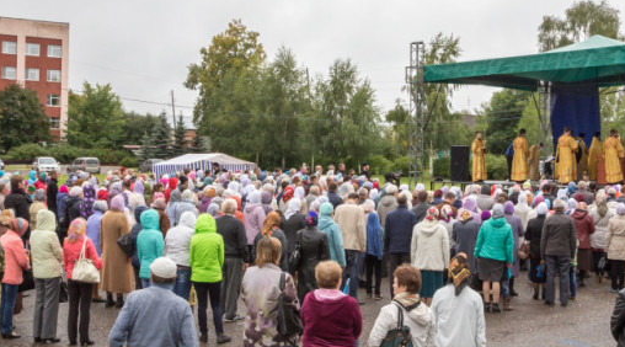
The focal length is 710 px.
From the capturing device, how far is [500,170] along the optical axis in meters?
45.1

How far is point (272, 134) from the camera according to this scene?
1751 inches

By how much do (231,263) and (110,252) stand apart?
5.31 feet

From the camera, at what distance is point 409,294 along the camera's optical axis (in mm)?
4974

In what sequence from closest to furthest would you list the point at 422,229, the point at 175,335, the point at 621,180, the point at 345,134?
1. the point at 175,335
2. the point at 422,229
3. the point at 621,180
4. the point at 345,134

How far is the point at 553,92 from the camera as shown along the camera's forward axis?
1017 inches

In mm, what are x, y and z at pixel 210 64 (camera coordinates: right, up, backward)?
(-8234, 8827, -56621)

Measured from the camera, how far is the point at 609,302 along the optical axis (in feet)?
36.6

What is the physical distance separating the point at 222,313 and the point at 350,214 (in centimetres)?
248

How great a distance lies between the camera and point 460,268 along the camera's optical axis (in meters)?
5.58

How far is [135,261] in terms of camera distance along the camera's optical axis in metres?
9.62

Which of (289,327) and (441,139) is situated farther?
(441,139)

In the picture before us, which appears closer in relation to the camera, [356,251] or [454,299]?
[454,299]

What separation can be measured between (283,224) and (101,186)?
690cm

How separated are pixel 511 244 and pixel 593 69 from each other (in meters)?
14.7

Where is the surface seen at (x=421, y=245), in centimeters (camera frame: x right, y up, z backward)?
(146, -97, -960)

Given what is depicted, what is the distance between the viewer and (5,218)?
7939 millimetres

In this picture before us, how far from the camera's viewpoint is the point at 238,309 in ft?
34.6

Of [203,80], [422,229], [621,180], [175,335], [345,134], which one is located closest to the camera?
[175,335]

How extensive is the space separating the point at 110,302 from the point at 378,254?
13.2ft

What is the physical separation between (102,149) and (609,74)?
44.7 metres

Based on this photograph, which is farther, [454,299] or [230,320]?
[230,320]

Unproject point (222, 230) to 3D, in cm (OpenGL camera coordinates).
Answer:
(-115, -73, -900)
